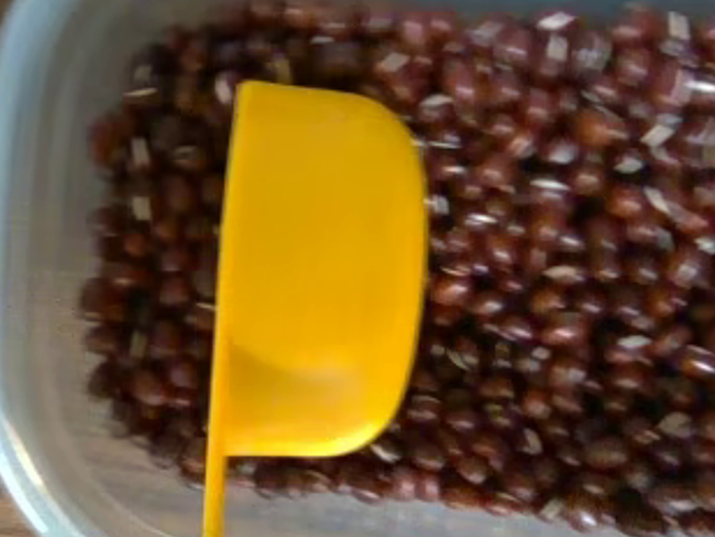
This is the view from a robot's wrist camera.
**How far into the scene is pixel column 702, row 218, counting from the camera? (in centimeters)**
14.2 cm

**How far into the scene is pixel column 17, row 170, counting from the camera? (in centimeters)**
11.3 cm

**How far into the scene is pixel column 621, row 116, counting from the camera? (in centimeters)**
14.3 cm

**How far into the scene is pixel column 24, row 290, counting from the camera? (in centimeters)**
11.4 cm

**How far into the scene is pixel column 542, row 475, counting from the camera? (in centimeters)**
15.0 cm

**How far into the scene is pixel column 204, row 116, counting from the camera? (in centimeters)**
13.4 cm

